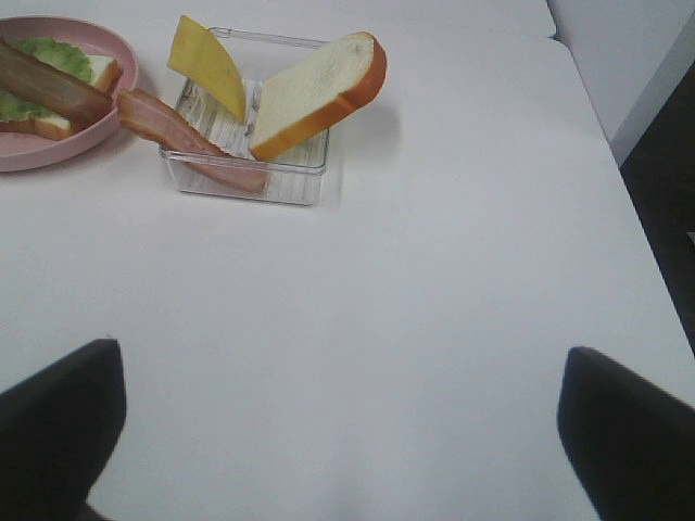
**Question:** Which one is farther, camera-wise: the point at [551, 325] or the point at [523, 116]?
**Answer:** the point at [523, 116]

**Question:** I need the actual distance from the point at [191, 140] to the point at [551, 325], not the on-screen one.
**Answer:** approx. 12.2 inches

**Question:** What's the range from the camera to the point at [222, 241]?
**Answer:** approx. 16.9 inches

